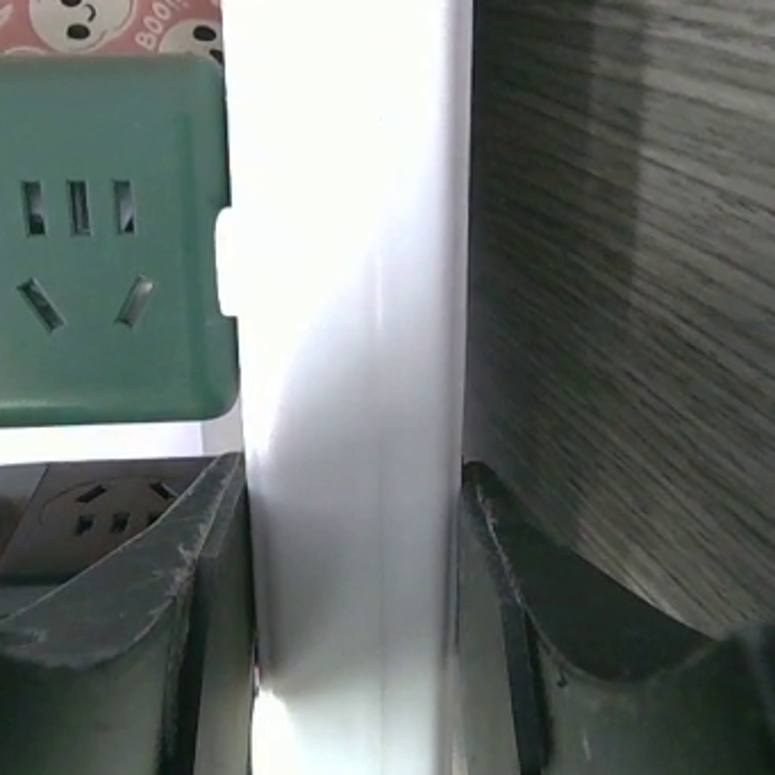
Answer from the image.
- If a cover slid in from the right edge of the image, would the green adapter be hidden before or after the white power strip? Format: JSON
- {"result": "after"}
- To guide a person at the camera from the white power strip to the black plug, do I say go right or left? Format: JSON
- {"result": "left"}
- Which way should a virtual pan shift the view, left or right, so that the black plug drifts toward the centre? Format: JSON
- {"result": "left"}
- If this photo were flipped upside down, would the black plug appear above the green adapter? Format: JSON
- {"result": "yes"}
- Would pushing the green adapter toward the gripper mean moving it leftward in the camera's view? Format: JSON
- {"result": "no"}
